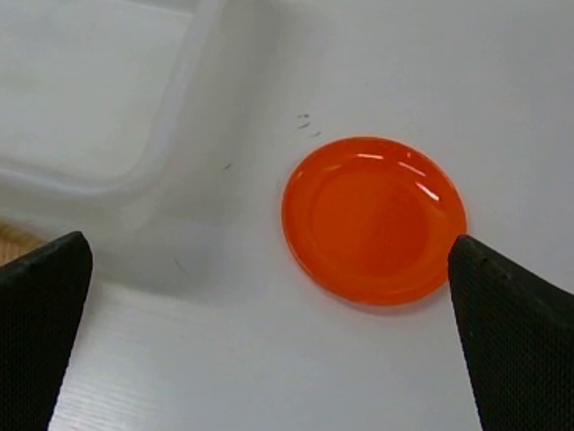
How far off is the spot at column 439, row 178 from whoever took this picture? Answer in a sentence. Looking through the camera, the spot at column 439, row 178 is about 0.523 m away.
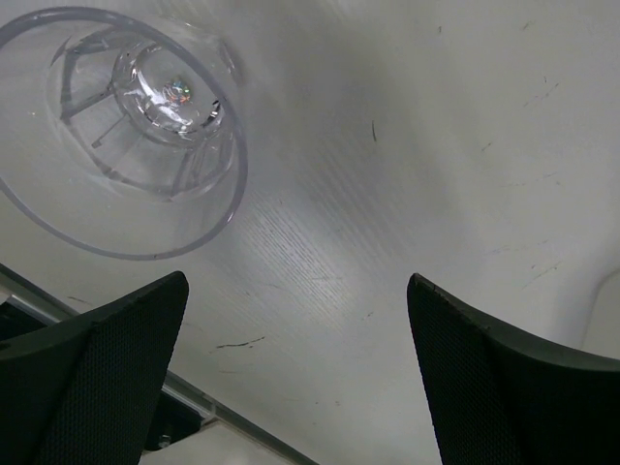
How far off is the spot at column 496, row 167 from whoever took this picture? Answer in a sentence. Looking through the camera, the spot at column 496, row 167 is about 0.230 m away.
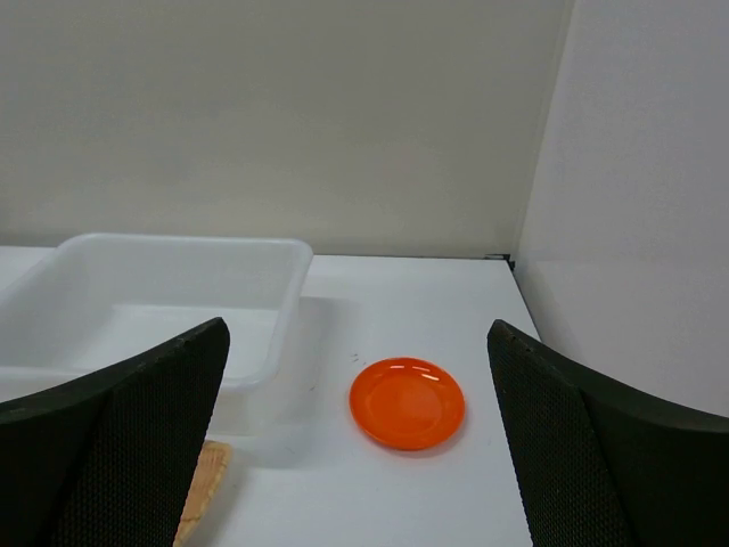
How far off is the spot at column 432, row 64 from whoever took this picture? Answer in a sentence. Looking through the camera, the spot at column 432, row 64 is about 0.724 m away.
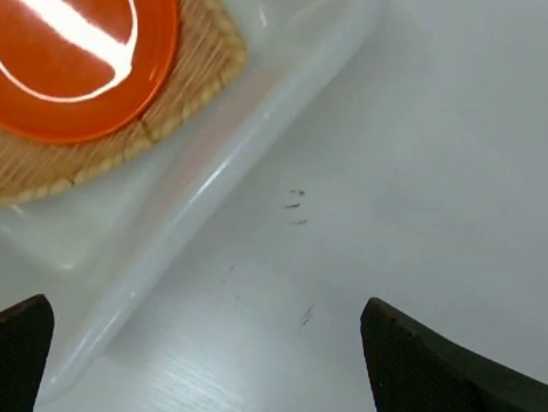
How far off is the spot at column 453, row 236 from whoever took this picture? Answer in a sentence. Looking through the camera, the spot at column 453, row 236 is about 0.430 m away.
